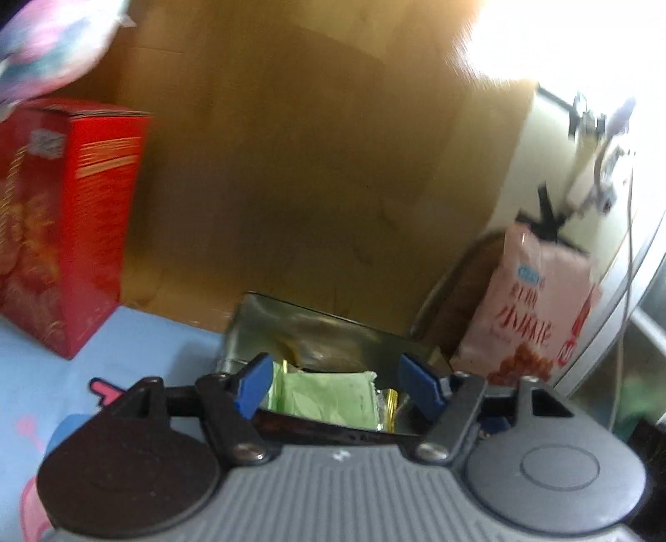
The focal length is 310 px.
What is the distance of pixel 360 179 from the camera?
10.51 inches

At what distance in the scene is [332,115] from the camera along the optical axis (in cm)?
23.5

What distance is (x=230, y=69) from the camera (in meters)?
0.202

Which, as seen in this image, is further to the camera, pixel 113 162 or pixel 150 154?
pixel 150 154

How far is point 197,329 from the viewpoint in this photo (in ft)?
1.036

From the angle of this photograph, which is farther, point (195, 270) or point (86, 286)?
point (195, 270)

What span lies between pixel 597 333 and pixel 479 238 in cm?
44.0

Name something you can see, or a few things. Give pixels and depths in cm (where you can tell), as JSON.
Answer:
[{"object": "blue cloth", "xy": [158, 346], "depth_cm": 27.0}, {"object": "green snack packet", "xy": [329, 398]}, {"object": "dark open box", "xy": [333, 334]}, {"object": "red carton", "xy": [63, 225]}, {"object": "wooden board", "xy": [312, 167], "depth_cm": 25.6}]

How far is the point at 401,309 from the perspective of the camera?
36.3 centimetres

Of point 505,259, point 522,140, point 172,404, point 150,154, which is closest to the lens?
point 172,404

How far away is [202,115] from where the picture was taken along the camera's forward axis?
21.8 centimetres

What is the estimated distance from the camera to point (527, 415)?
0.066 meters

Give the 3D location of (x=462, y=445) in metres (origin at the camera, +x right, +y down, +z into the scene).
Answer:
(0.029, 0.038, 0.062)

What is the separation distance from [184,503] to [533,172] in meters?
0.418

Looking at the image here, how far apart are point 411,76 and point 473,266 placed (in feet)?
0.782

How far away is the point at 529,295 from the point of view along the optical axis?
0.319m

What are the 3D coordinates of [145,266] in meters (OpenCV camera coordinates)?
(-0.203, -0.021, 0.276)

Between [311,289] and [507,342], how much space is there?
0.786 feet
